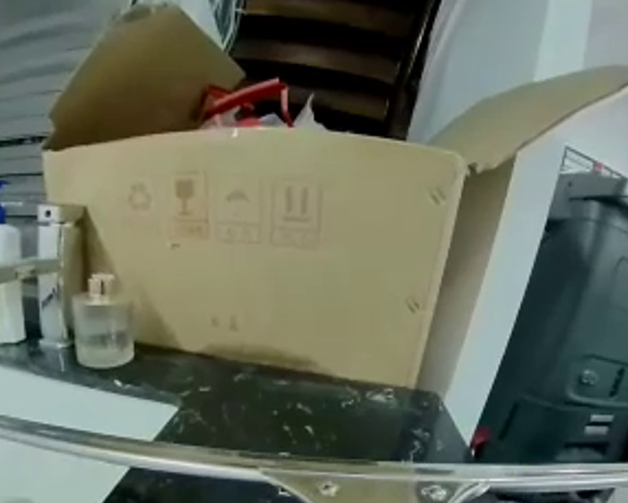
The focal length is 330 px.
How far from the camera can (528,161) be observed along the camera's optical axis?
0.590m

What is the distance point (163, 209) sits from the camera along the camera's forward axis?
399 mm

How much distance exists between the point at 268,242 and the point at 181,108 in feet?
1.408

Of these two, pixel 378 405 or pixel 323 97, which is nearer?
pixel 378 405

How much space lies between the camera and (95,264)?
0.431 meters

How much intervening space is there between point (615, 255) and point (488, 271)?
1.368 feet

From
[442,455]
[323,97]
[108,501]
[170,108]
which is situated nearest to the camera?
[108,501]

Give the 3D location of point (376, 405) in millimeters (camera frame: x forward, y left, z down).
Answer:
(349, -69, 175)

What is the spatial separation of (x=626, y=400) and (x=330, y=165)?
1050 mm

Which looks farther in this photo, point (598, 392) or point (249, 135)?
point (598, 392)

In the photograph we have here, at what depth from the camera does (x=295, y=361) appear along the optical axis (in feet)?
1.361

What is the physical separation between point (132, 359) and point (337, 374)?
10.37 inches

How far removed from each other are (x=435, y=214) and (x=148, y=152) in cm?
32.5

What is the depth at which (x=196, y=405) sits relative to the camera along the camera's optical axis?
30.8 cm

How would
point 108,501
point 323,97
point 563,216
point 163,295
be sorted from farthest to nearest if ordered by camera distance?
1. point 323,97
2. point 563,216
3. point 163,295
4. point 108,501

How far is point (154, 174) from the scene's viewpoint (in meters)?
0.392

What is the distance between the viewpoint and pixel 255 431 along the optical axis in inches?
10.79

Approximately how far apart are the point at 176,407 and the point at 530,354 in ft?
2.763

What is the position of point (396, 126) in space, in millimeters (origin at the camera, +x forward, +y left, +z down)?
(2187, -499, -828)

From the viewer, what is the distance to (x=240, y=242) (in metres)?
0.390

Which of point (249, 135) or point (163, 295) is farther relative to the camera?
point (163, 295)

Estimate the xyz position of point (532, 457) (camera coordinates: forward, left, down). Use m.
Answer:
(0.667, -0.608, 0.545)

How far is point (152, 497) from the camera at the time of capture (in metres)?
0.177
